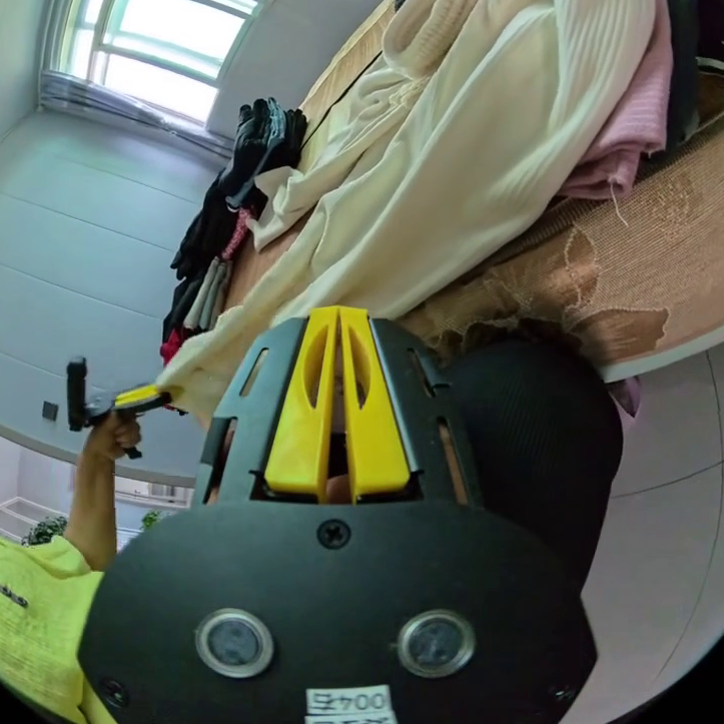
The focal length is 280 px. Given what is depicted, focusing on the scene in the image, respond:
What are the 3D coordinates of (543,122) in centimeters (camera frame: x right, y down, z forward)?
(13.9, -16.9, 13.5)

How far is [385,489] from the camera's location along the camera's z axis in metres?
0.07

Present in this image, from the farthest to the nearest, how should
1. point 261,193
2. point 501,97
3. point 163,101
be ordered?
point 163,101, point 261,193, point 501,97

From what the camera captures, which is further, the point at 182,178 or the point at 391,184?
the point at 182,178

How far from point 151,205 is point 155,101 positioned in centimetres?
128.8

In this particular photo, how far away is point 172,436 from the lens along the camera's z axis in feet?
5.84

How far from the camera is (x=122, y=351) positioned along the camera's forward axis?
5.381ft

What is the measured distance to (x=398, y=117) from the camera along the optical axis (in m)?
0.30

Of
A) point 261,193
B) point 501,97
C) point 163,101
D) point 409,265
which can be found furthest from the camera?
point 163,101

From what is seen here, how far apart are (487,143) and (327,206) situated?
270 millimetres

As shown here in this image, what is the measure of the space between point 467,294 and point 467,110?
0.528ft

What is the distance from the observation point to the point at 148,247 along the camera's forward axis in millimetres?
1847

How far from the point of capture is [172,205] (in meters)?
2.00

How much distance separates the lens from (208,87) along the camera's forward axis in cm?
162.4

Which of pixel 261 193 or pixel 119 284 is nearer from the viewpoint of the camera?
pixel 261 193

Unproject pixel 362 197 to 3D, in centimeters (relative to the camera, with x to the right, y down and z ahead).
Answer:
(0.2, -22.5, 34.8)

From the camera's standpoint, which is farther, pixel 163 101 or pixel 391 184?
pixel 163 101

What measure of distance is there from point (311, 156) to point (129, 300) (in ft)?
6.36

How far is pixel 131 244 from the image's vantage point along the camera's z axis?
175.1 centimetres

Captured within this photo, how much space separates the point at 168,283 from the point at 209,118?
177.8 centimetres

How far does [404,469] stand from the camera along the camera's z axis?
2.66 inches

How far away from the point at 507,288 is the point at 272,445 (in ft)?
0.73

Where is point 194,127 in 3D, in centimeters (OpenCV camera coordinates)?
(-171.1, -236.4, 193.2)
